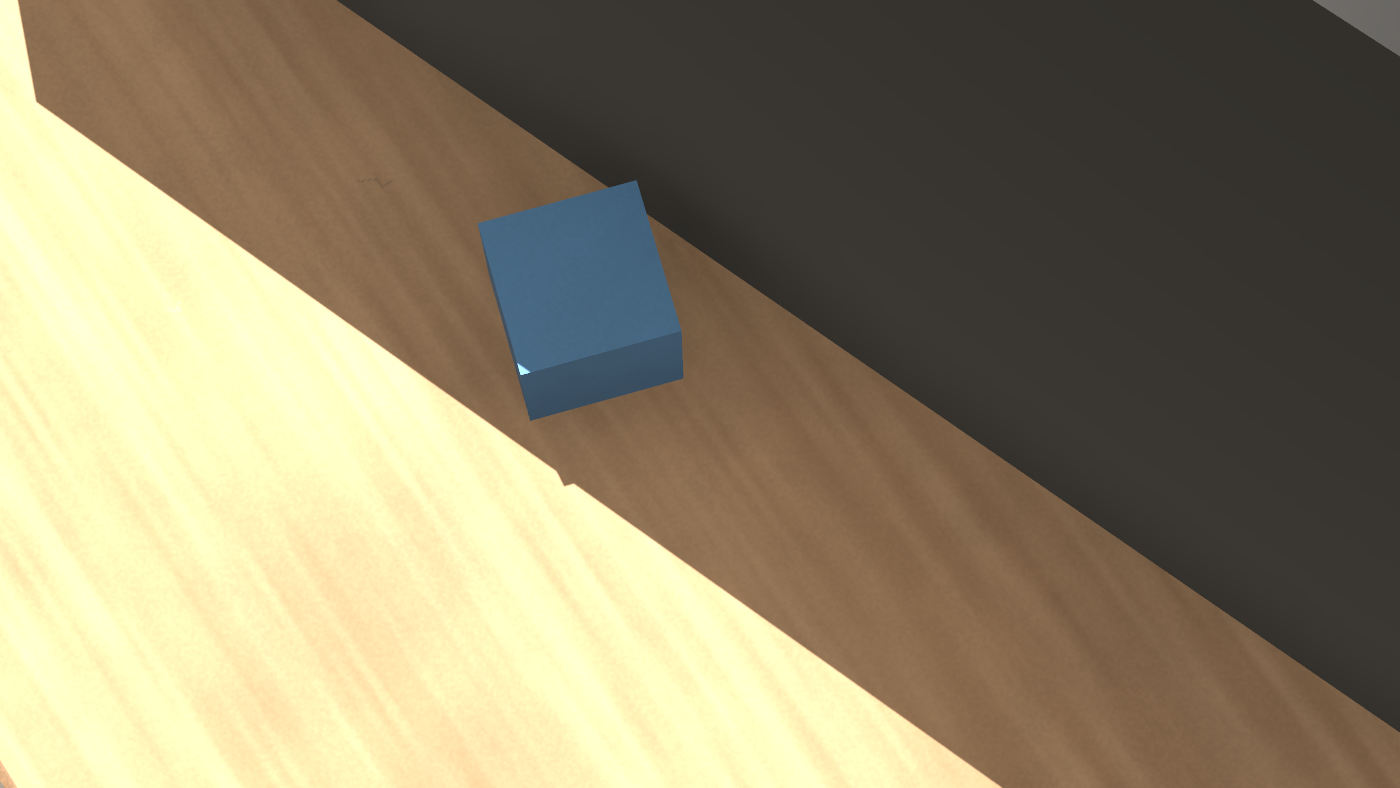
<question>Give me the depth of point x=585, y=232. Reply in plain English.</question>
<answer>Looks like 530 mm.</answer>
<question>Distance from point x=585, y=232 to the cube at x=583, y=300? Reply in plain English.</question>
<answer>Somewhere around 12 mm.</answer>
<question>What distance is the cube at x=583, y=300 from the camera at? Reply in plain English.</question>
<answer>About 527 mm from the camera.</answer>
